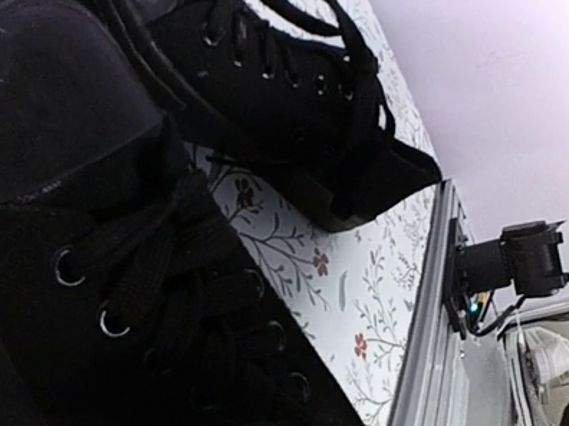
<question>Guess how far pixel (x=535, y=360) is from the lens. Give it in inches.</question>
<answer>It's 32.6 in away.</answer>
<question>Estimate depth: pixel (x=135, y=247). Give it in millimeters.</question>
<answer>Approximately 108 mm.</answer>
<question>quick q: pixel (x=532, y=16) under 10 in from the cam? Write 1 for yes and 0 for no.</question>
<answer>0</answer>
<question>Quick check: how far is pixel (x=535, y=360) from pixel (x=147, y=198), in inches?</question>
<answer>Approximately 36.4 in.</answer>
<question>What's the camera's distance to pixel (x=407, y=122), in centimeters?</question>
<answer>59.5 cm, roughly.</answer>
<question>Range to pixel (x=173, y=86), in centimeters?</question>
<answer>About 16.3 cm.</answer>
